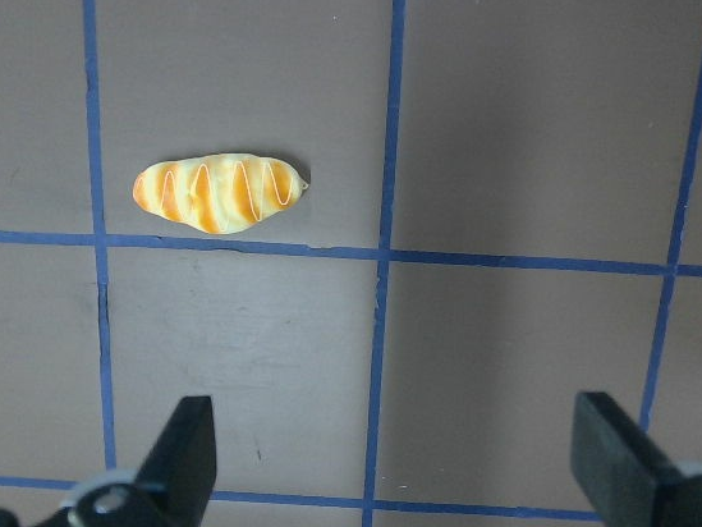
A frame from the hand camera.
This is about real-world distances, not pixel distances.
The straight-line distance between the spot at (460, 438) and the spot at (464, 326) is 107 millimeters.
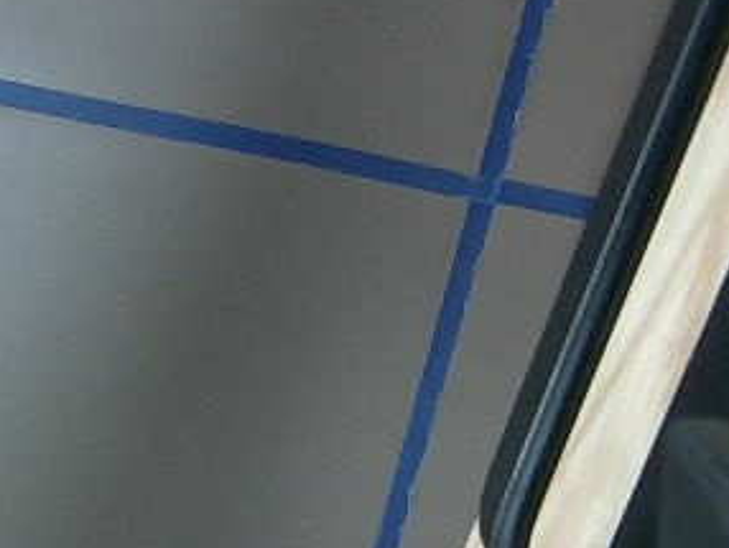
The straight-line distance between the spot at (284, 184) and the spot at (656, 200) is 265 millimeters.
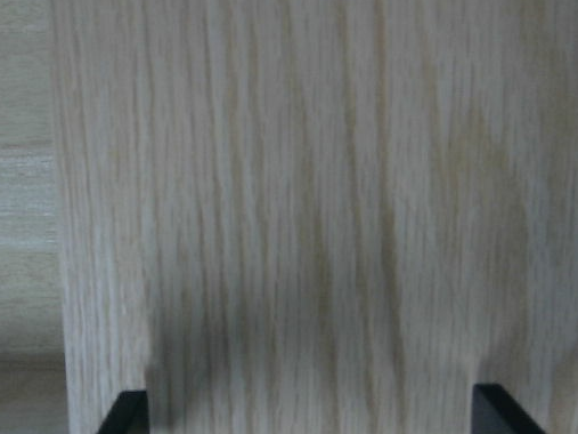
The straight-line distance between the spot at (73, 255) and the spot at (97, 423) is 51 millimeters.
